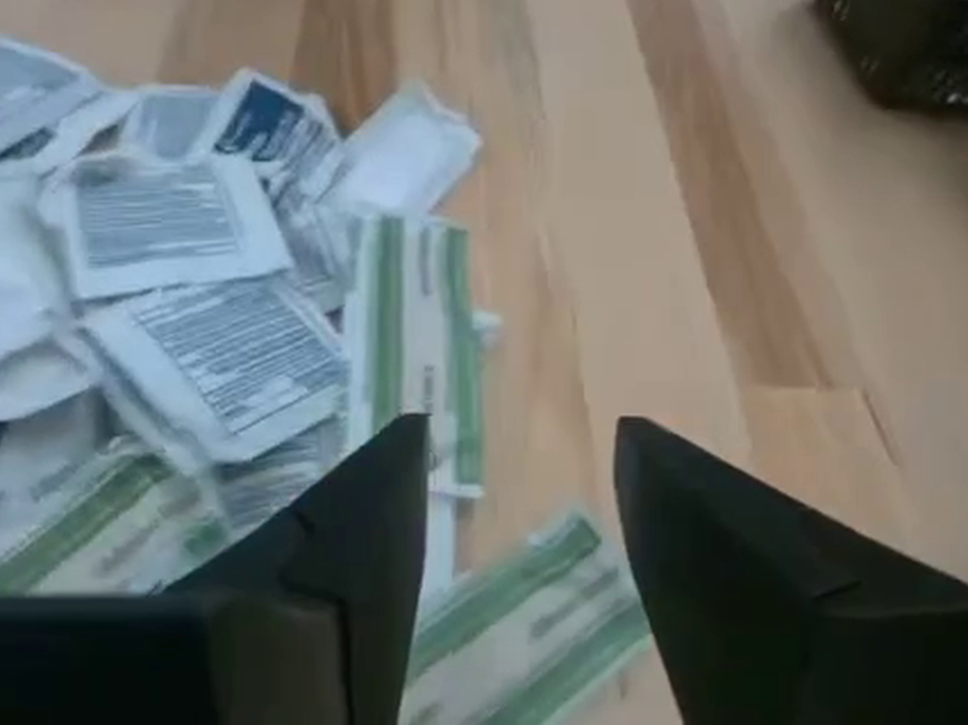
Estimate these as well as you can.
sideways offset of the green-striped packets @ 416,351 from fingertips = left: 2.0 cm
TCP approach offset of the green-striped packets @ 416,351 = 7.6 cm
